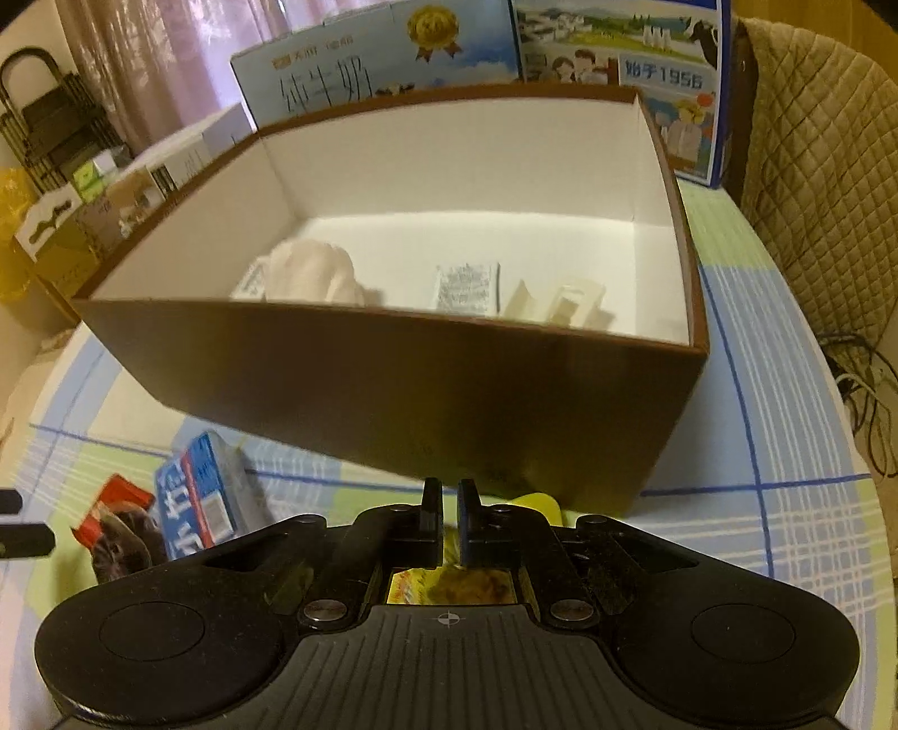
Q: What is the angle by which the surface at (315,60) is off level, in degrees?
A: 90
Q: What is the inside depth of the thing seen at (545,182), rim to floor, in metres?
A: 0.116
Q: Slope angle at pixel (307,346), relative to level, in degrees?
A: 89
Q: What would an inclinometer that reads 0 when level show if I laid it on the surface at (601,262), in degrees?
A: 0
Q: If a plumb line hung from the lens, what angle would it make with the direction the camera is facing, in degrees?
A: 41
